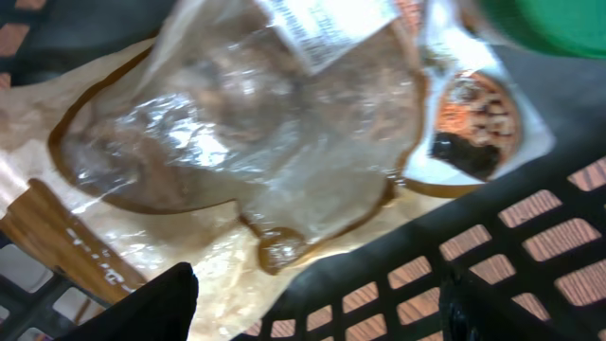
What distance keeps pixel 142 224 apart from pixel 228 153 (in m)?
0.045

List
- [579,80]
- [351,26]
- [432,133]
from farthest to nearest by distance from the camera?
[579,80] → [432,133] → [351,26]

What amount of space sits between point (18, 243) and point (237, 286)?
0.110 meters

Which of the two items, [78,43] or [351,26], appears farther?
[78,43]

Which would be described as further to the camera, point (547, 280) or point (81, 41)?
point (81, 41)

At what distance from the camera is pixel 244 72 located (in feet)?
0.357

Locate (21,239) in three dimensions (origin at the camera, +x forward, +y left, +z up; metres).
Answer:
(0.143, 0.133, -0.032)

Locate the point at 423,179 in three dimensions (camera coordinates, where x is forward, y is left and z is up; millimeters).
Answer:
(136, -53, -4)

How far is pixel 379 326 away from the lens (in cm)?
17.5

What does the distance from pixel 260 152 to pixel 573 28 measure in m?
0.098

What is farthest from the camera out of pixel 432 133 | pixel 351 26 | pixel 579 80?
pixel 579 80

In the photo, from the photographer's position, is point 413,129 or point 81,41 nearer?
point 413,129

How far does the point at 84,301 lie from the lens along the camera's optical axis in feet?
0.529

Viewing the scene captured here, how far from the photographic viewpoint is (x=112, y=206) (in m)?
0.118

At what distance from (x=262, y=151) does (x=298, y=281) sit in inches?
5.53

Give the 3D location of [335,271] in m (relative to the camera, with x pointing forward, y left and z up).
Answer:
(0.216, -0.022, -0.070)

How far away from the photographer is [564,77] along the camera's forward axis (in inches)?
6.00

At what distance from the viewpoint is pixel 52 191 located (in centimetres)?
11.6

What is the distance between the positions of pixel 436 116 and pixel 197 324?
0.140 m

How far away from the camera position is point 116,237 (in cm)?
12.1

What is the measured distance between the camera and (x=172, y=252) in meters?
0.125

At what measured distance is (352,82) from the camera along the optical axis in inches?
4.39

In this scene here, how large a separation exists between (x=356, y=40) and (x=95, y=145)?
0.339 ft
